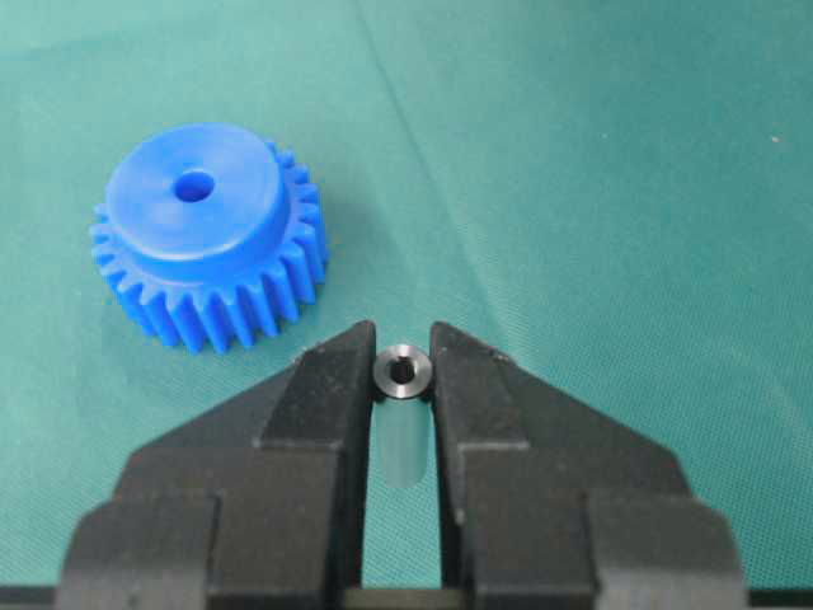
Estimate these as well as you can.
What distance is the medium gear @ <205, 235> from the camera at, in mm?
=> 258 mm
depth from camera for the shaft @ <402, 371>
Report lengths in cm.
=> 14.6 cm
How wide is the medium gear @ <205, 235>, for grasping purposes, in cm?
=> 7.7 cm
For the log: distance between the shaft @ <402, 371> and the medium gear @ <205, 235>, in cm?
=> 13.2 cm
